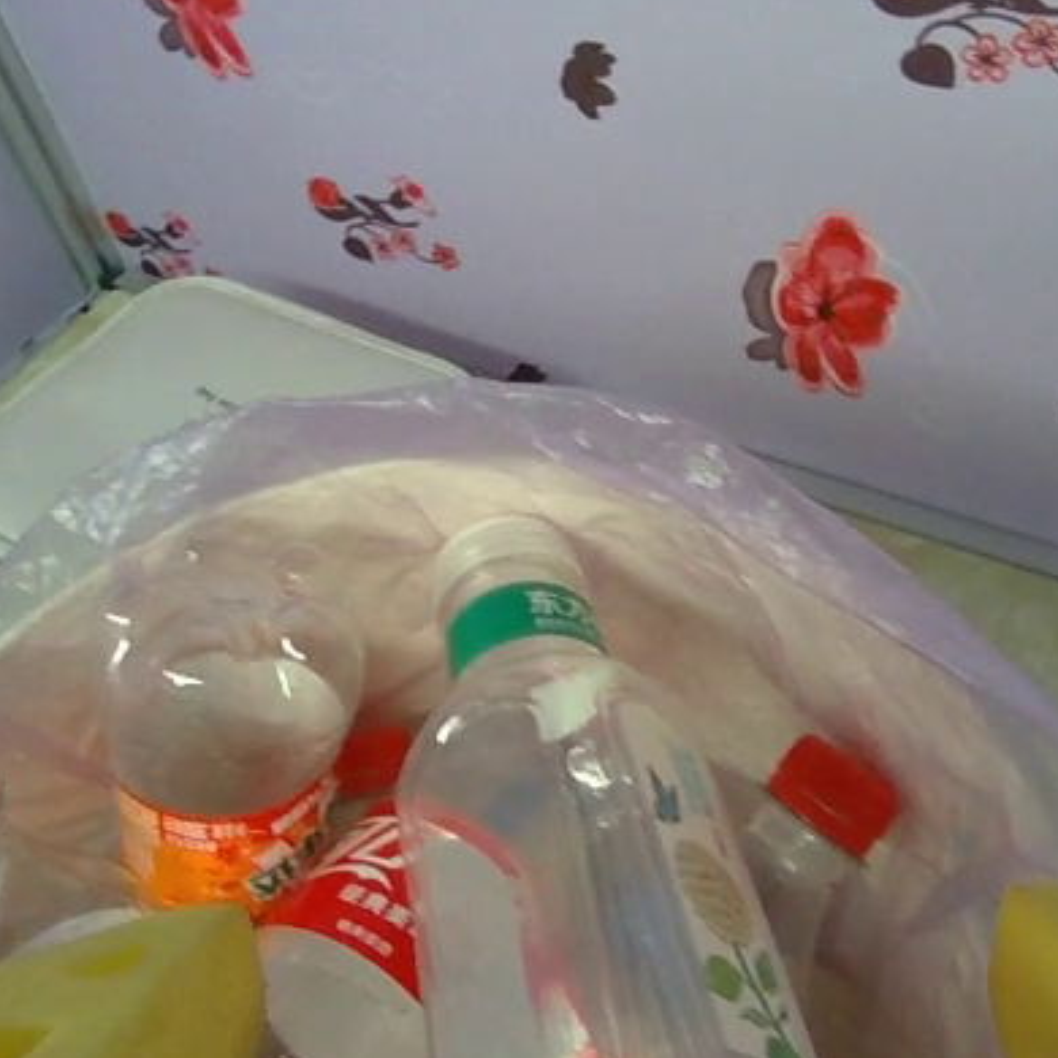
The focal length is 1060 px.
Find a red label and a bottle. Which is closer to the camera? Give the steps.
Red label: pixel (354, 899), depth ≈ 23.9 cm
Bottle: pixel (617, 1034), depth ≈ 17.4 cm
Compare the depths: 17.4 < 23.9
Answer: bottle
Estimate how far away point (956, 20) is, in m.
0.444
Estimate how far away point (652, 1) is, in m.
0.500
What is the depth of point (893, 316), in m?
0.566
